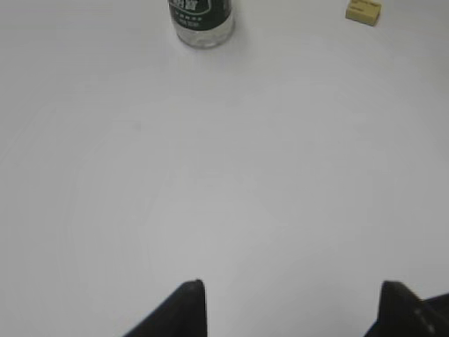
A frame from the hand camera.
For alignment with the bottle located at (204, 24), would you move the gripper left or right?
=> Left, that's it.
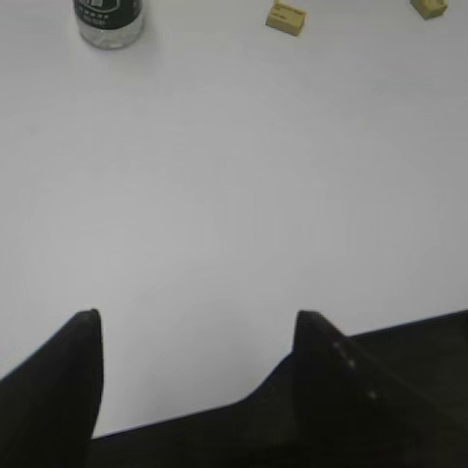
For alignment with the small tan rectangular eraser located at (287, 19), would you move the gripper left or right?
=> Right, that's it.
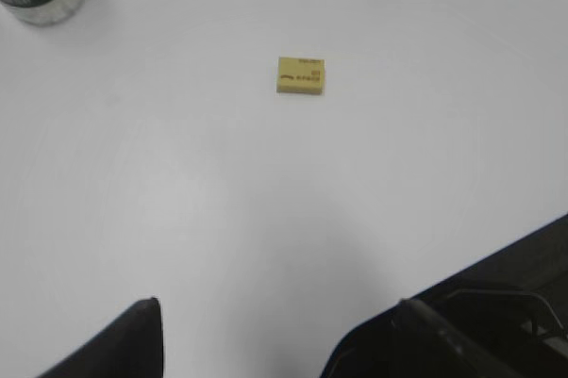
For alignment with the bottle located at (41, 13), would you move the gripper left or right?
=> Left, that's it.
